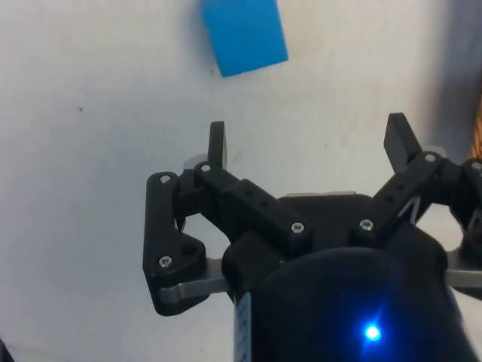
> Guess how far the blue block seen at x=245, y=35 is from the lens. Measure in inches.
12.2
